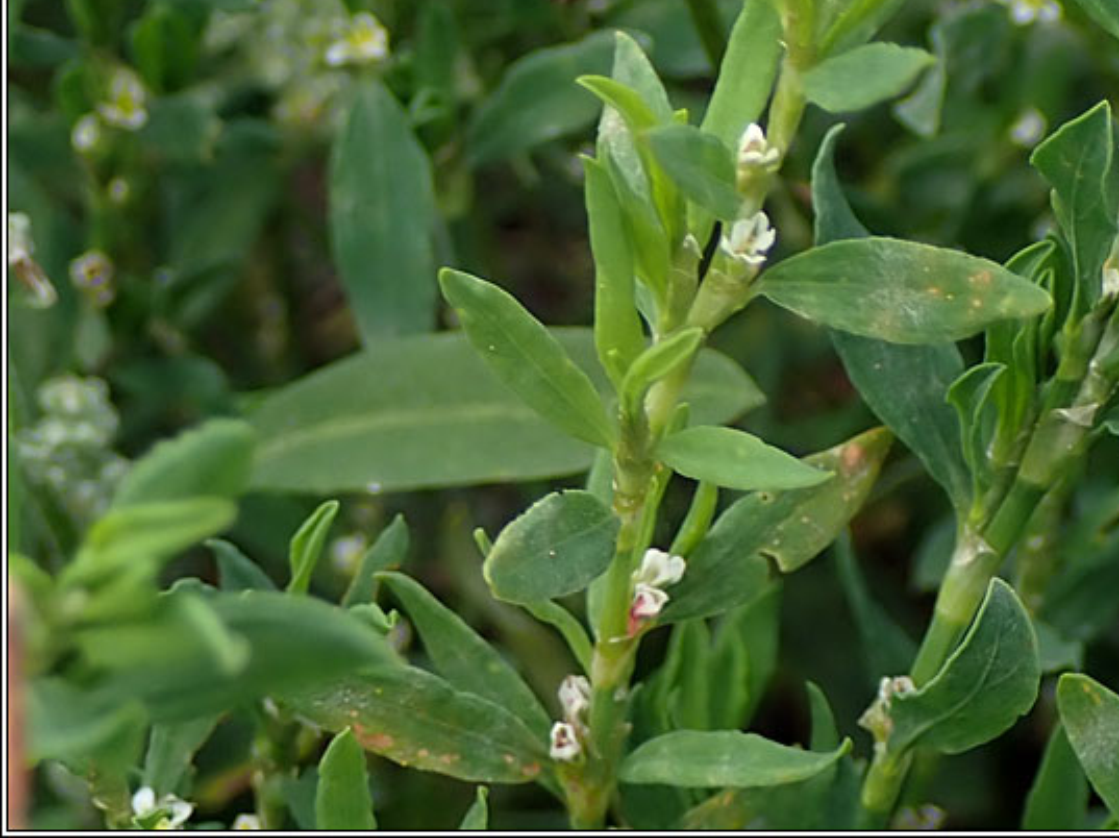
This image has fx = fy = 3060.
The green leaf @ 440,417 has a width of 0.5 centimetres.
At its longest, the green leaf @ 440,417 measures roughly 1.7 centimetres.
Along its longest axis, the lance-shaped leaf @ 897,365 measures 1.1 centimetres.
